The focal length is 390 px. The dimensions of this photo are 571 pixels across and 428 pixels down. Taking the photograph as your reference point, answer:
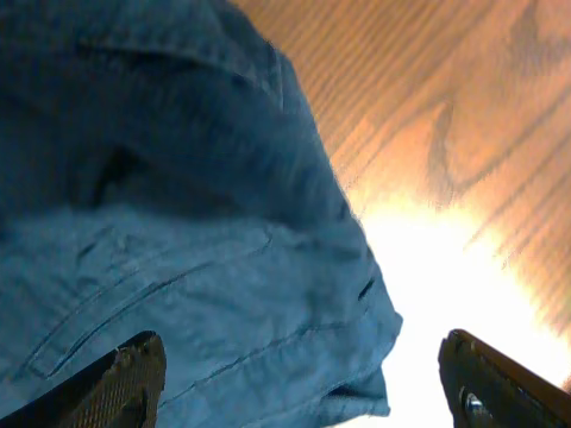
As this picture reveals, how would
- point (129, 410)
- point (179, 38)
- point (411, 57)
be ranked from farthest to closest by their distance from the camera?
point (411, 57)
point (179, 38)
point (129, 410)

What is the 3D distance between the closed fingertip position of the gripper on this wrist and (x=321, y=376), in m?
0.14

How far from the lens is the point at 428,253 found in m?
0.23

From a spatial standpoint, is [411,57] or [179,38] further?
[411,57]

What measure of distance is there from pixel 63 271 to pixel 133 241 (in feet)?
0.13

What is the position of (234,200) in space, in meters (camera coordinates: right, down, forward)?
(-0.027, -0.007, 0.208)

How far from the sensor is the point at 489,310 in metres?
0.24

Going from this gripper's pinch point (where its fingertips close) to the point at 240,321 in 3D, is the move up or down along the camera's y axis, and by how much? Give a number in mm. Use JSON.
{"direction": "down", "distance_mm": 26}

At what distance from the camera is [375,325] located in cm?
22.6

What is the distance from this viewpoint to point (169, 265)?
8.22 inches

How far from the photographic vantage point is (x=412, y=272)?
0.23 m

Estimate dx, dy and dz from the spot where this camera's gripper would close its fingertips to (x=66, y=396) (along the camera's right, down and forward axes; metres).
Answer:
(-0.039, -0.005, -0.032)

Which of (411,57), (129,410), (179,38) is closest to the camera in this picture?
(129,410)

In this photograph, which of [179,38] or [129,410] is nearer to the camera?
[129,410]

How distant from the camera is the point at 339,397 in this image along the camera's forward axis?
229 millimetres

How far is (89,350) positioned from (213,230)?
92mm

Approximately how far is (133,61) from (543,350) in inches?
11.71

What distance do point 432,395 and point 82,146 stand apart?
0.25 meters

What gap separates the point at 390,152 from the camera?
21.9cm

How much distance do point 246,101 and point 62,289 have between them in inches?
5.38

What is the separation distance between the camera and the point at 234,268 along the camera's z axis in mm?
213

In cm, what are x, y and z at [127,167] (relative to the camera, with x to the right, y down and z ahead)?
(-8.1, -2.4, 20.2)

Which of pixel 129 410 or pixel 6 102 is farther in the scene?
pixel 6 102

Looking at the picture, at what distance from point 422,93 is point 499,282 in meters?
0.13

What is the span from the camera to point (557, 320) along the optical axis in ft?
0.79

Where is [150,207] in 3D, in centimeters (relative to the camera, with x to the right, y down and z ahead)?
(-7.0, -0.3, 20.3)

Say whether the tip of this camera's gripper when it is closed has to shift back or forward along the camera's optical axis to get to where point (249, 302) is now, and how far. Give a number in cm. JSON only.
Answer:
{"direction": "forward", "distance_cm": 12.1}
